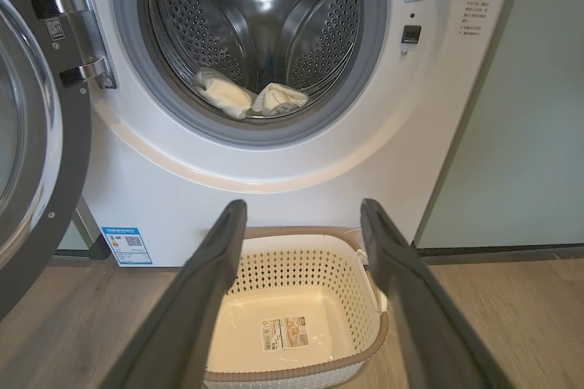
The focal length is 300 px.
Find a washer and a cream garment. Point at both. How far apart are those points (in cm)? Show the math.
Washer: pixel (366, 141), depth ≈ 47.3 cm
Cream garment: pixel (228, 96), depth ≈ 49.2 cm
Gap in the image plane ≈ 23.9 cm
Depth gap = 49.2 - 47.3 = 1.9 cm
Distance = √(gap in the image plane² + depth gap²) = √(23.9² + 1.9²) = 24.0 cm
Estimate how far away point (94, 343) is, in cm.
52.7
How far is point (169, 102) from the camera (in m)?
0.43
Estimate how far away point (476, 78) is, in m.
0.41
